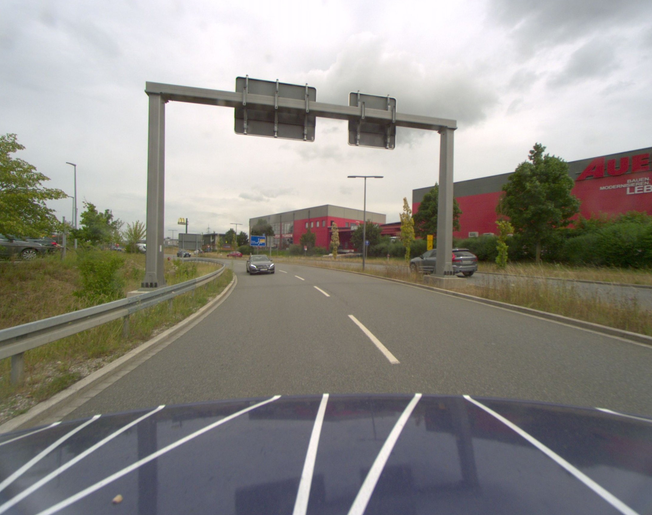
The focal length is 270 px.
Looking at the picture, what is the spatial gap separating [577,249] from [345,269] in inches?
652

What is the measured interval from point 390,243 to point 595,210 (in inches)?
906

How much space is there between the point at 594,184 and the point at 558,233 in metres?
15.4

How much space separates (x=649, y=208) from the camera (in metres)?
27.0

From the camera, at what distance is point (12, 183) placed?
8.87 meters

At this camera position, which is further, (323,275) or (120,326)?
(323,275)

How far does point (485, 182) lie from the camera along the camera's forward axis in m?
38.1

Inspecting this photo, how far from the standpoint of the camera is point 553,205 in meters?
21.1

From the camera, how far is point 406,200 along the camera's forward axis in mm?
27213

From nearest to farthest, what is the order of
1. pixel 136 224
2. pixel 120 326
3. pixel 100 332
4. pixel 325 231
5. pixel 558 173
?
pixel 100 332 → pixel 120 326 → pixel 558 173 → pixel 136 224 → pixel 325 231

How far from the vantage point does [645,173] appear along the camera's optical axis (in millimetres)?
27135

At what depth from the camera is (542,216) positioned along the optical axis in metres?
20.7

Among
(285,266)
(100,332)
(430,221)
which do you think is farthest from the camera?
(430,221)

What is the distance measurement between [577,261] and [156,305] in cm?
2524

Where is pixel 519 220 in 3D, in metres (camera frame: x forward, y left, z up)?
(21.52, -15.22, 2.89)

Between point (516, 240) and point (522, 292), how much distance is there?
71.9 ft

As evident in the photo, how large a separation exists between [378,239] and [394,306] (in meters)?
37.6

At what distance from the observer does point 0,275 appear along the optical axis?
390 inches

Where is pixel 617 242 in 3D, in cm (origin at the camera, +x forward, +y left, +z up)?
(1654, -1766, 91)

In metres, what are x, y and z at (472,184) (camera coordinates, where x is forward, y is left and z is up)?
(39.53, -21.24, 10.63)

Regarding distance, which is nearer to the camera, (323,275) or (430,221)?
(323,275)

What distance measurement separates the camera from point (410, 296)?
971 cm
